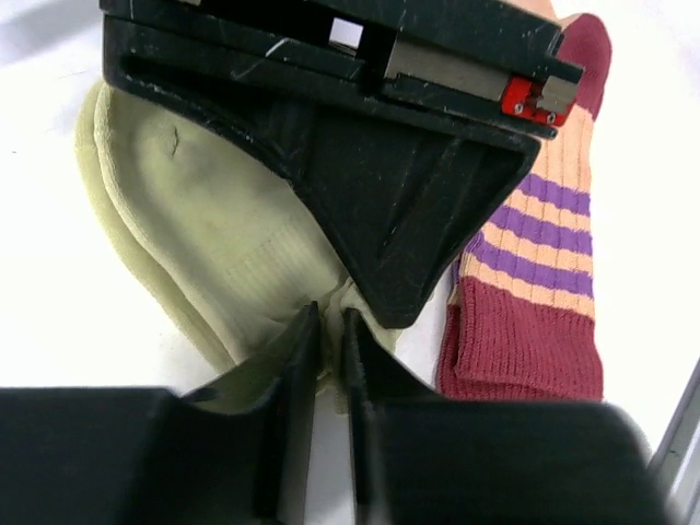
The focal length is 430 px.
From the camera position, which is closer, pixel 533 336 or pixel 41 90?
pixel 41 90

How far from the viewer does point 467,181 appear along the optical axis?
0.118 metres

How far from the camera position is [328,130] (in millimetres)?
99

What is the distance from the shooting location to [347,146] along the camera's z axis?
0.104 meters

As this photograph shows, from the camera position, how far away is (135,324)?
0.443 feet

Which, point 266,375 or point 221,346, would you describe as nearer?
point 266,375

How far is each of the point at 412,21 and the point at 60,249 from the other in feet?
0.398

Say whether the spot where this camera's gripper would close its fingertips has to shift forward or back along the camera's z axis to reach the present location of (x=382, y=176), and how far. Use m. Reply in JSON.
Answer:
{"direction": "back", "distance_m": 0.036}

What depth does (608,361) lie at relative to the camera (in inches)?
8.36

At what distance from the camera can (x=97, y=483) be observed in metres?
0.029

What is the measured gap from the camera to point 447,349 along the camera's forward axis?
0.169m

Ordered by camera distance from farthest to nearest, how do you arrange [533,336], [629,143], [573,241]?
[629,143] > [573,241] > [533,336]

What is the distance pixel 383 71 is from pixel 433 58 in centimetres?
1.0

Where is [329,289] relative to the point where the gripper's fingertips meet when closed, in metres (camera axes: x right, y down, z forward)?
(-0.001, -0.009, 0.002)

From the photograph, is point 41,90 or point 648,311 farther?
point 648,311

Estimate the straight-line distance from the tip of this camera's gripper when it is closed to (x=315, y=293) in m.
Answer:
0.010

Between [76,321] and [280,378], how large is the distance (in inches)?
3.26

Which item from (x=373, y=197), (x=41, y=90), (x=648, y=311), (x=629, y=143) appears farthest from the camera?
(x=629, y=143)

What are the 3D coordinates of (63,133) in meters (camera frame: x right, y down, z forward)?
(-0.093, -0.043, 0.138)

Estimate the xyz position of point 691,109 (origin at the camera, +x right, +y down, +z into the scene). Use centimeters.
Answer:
(23.5, -10.6, 29.0)

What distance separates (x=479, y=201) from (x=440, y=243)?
0.70 inches

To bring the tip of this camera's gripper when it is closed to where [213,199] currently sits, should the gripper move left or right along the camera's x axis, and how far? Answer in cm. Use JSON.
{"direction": "left", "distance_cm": 3.8}

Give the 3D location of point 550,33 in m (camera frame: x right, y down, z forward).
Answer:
(0.040, -0.046, 0.084)

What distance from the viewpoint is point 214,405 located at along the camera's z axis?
66 millimetres

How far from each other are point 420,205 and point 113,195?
0.089 metres

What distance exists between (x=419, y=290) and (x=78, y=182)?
117 mm

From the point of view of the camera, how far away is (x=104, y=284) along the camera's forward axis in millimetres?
134
